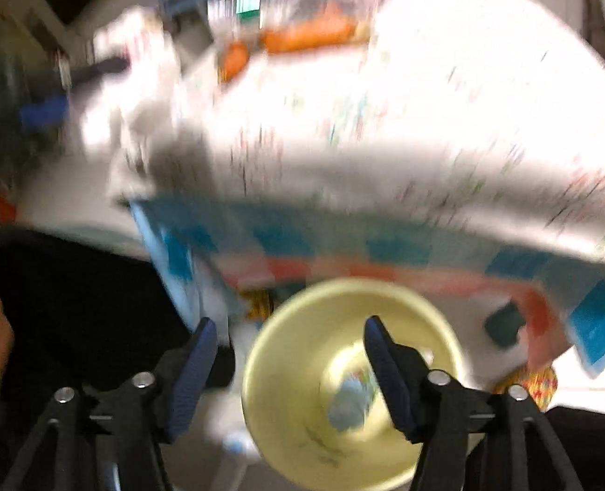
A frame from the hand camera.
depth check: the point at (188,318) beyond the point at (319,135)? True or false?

True

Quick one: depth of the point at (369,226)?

About 20.6 cm

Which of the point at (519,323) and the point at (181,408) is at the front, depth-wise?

The point at (181,408)

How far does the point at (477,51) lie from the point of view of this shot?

About 15.9 cm

